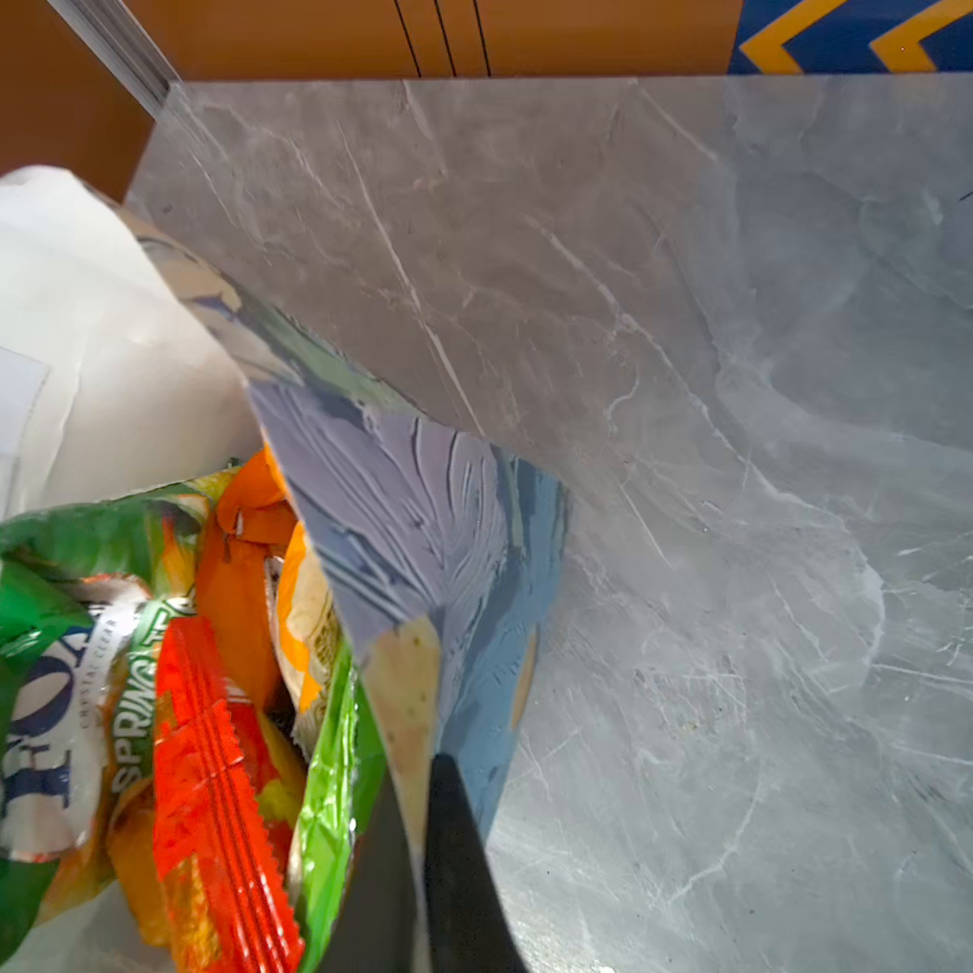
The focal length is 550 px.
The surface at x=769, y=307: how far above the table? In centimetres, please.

0.0cm

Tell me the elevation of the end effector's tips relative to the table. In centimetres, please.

29.2cm

